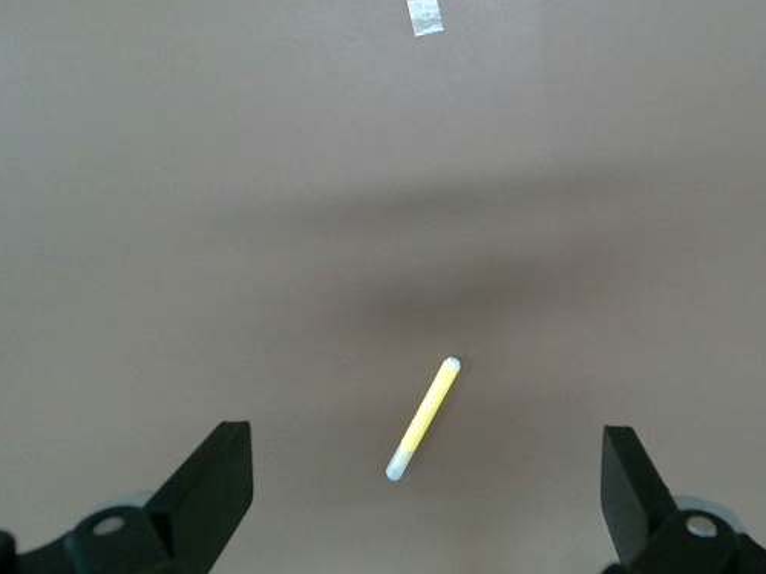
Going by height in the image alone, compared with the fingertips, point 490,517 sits lower.
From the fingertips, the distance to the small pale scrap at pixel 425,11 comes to 0.379 metres.
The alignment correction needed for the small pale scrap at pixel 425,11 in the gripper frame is 0.023 metres to the left and 0.195 metres up.
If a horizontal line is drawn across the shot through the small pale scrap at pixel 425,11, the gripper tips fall below it.
